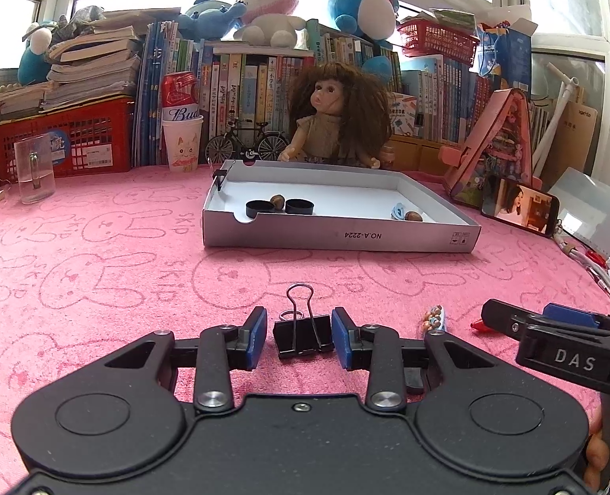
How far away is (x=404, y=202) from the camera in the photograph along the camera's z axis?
0.445 meters

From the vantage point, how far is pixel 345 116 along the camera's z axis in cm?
47.5

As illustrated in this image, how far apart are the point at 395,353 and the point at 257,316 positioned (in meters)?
0.068

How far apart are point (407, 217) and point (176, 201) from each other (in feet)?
0.976

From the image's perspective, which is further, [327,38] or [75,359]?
[327,38]

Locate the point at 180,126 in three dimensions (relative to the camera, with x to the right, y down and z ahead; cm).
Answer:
(-21.0, -20.4, 43.9)

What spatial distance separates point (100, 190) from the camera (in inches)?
14.89

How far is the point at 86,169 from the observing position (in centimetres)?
45.7

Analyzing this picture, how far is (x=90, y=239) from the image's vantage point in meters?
0.246

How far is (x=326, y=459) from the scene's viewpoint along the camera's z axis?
4.4cm

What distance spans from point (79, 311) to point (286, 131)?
52.3 centimetres

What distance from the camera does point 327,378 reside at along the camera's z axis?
0.151m

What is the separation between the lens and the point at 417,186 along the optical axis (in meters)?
0.438

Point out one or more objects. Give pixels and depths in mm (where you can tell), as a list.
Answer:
- glass mug [34, 169]
- black binder clip [302, 335]: 159 mm
- doll [335, 112]: 478 mm
- white cardboard tray [343, 236]: 271 mm

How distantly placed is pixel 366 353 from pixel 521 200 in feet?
1.665

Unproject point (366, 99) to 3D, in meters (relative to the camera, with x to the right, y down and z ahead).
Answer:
(0.105, -0.251, 0.451)

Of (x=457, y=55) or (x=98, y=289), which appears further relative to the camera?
(x=457, y=55)

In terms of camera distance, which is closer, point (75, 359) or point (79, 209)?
point (75, 359)
